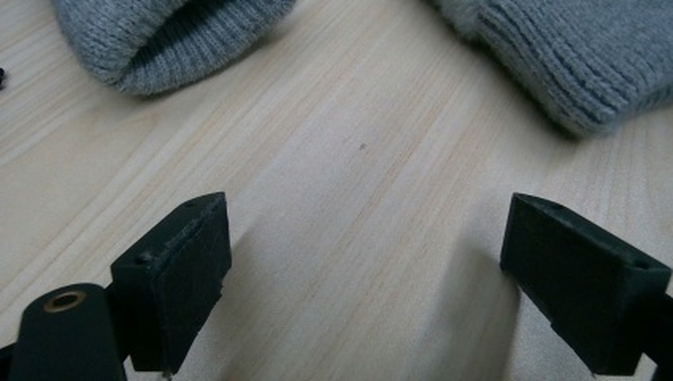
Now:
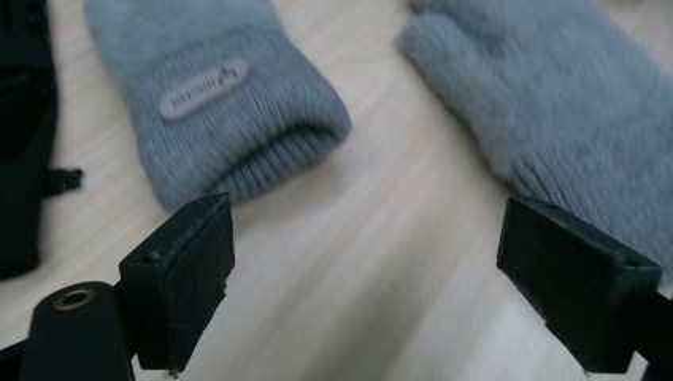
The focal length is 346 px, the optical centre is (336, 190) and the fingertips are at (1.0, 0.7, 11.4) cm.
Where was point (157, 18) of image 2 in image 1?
out of view
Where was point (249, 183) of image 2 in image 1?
[193, 56]
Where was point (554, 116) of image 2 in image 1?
out of view
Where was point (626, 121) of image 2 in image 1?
out of view
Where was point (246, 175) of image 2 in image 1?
[188, 44]
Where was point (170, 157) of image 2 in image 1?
[87, 4]
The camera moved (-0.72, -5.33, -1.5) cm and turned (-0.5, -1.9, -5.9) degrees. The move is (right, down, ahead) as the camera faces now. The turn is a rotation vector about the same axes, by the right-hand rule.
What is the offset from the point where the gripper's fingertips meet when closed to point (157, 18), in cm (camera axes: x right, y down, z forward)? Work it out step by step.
In image 1: out of view, so can't triangulate
Depth ≈ 17.6 cm
Right of the camera ≈ -9.2 cm
Down from the camera ≈ -8.9 cm
Offset = (right, down, depth) - fingertips = (-9.2, -8.9, 17.6) - (1.0, 0.7, 11.4) = (-10.2, -9.6, 6.2) cm
Between the fingers? no
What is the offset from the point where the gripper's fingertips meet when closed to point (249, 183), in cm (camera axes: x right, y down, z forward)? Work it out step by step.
In image 1: (193, 56)
Lens distortion: small
Corrected for the turn = (193, 56) rotated by (0.5, 1.9, 5.9) degrees = (220, 41)
Shift in y = 41 - 183 = -142 px
Pixels from centre = 41 - 190 = -149 px
Depth = (focal length · move down - pixels from centre · move ahead) / shift = (346 · (-5.33) - (-149) · (-1.5)) / (-142) = (-1844.18 - 223.5) / (-142) = -2067.68 / (-142) = 14.6 cm
Right of the camera = (x - centre x) · depth / focal length = (249 - 336) · 14.6 / 346 = -3.7 cm
Down from the camera = (y - centre y) · depth / focal length = (183 - 190) · 14.6 / 346 = -0.3 cm
Offset = (right, down, depth) - fingertips = (-3.7, -0.3, 14.6) - (1.0, 0.7, 11.4) = (-4.7, -1.0, 3.2) cm
Between the fingers? no
